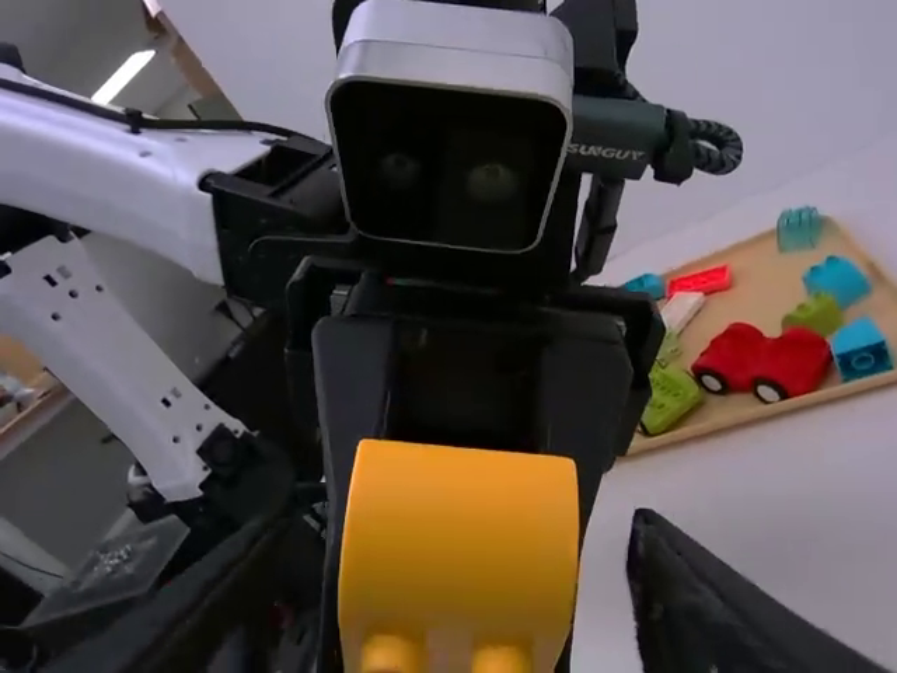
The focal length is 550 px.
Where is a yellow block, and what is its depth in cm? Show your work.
Position in the image: (459, 561)
Edge pixels: (341, 556), (578, 556)
Size in pixels = 578 - 341 = 237 px
Real size ≈ 3.3 cm
Depth = focal length × real size / size in pixels = 550 × 3.3 / 237 = 7.7 cm
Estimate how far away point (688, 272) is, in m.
0.636
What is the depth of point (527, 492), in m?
0.079
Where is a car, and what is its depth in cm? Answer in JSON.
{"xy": [786, 365], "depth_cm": 40.6}
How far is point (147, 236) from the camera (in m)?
0.248
